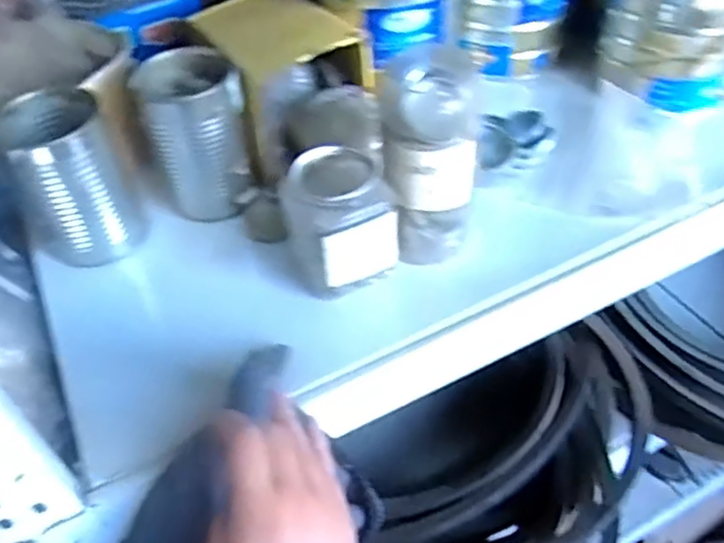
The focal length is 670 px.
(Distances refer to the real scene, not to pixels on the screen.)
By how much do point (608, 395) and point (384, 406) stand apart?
324 millimetres

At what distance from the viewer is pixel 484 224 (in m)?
0.52

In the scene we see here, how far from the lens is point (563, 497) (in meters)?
0.62

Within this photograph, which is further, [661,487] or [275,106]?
[661,487]

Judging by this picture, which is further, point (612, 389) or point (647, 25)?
point (612, 389)

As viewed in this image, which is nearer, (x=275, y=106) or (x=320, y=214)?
(x=320, y=214)

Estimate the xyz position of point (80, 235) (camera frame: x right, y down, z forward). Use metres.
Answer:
(-0.212, -0.027, 0.502)

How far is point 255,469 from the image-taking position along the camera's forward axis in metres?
0.35

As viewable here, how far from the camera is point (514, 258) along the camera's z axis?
50.2cm

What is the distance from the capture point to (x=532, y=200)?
1.713 feet

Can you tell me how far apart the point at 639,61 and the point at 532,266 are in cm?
22.0

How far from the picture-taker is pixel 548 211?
51.4 cm

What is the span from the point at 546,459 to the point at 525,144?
30.2 centimetres

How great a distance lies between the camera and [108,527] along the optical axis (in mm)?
398

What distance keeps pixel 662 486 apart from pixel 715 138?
2.306 ft

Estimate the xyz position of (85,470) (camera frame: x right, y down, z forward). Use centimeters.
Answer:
(-16.3, 11.7, 39.4)

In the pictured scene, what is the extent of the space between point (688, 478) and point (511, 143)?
80.2 centimetres

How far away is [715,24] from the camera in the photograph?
1.707 feet

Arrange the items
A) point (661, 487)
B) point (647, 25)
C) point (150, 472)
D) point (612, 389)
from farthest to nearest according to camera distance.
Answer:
point (661, 487)
point (612, 389)
point (647, 25)
point (150, 472)

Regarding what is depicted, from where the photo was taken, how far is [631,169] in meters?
0.51

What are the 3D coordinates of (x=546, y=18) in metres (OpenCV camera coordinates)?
(0.167, -0.229, 0.606)

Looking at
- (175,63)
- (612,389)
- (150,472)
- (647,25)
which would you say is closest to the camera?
(150,472)

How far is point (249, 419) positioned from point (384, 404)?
4.77 inches
